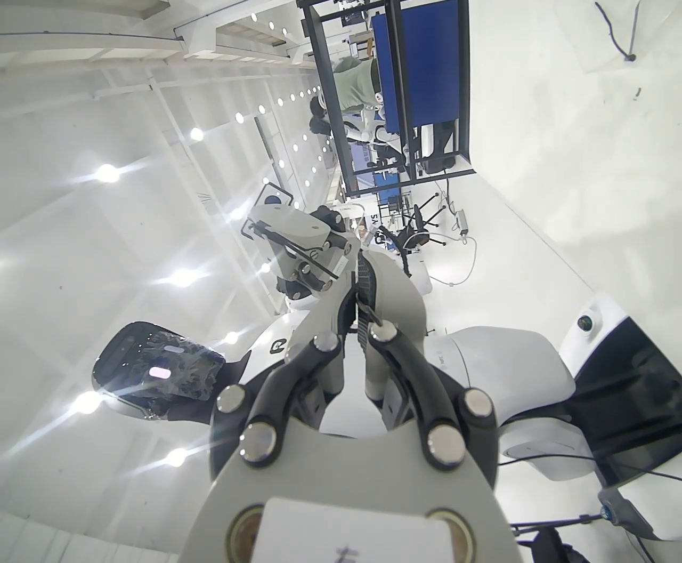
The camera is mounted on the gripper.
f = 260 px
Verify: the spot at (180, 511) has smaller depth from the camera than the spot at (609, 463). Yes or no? no
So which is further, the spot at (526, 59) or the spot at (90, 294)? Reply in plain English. It would be the spot at (90, 294).
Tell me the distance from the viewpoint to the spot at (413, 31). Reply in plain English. 1.26 metres or so.
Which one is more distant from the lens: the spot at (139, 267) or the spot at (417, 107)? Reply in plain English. The spot at (139, 267) is more distant.
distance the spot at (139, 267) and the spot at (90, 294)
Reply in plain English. Straight line: 0.66 metres.
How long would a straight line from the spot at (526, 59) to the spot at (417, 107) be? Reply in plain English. It's about 1.30 metres.
